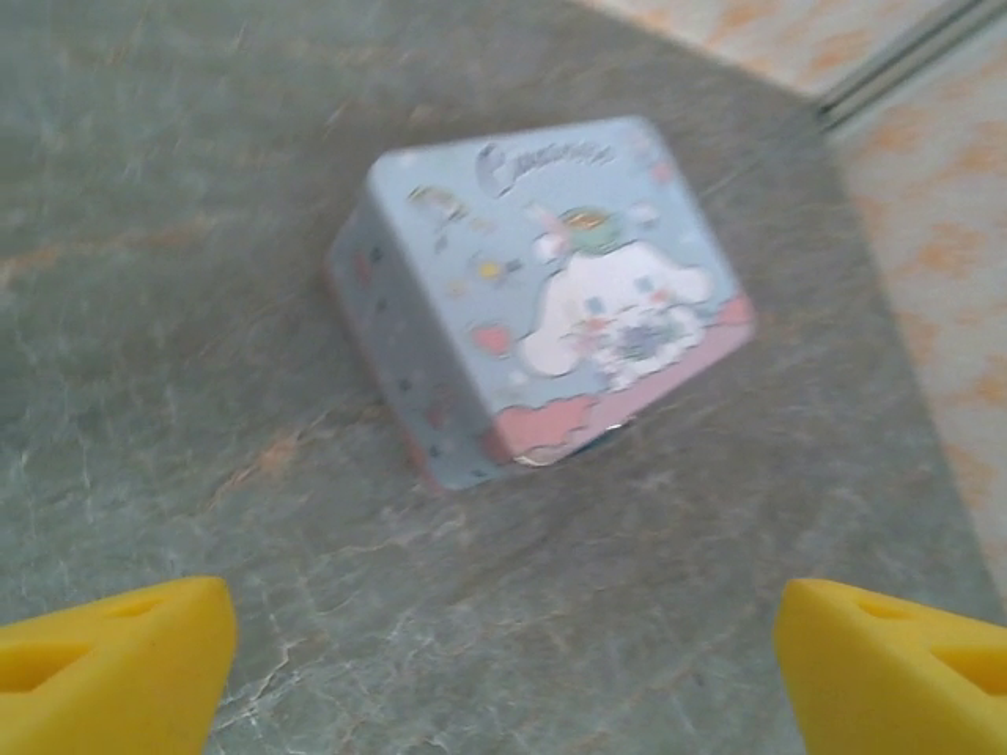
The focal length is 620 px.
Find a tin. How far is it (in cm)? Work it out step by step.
Location: (535, 301)
Endpoints: (456, 142), (611, 432)
Apparent size = √((611 − 456)² + (432 − 142)²) = 329 px
Actual size ≈ 13.0 cm
Depth = focal length × actual size / apparent size = 620 × 13.0 / 329 = 24.5 cm
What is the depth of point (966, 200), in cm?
59.6
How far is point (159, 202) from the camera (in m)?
0.254
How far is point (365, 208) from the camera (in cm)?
22.8
